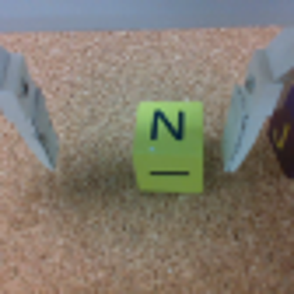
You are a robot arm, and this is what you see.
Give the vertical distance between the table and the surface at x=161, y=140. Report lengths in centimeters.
About 3.5cm

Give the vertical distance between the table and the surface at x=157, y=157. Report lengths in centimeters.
About 3.1cm

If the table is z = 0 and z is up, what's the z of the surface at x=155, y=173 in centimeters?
About 1.8cm

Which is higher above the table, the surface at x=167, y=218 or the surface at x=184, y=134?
The surface at x=184, y=134

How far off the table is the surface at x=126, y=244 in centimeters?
About 0.0cm

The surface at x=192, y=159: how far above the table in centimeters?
About 3.0cm

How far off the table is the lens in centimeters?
About 17.6cm

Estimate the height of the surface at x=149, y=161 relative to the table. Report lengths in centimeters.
About 2.8cm

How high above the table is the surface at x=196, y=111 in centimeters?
About 3.6cm

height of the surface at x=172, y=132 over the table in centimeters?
About 3.5cm

